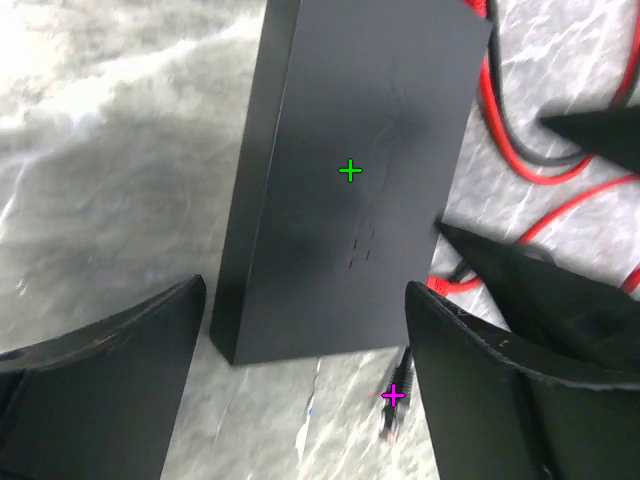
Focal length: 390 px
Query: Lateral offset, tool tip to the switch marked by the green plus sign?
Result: right: 18 mm
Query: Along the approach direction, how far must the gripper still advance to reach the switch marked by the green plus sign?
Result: 36 mm
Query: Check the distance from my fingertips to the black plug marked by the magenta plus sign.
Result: 118 mm
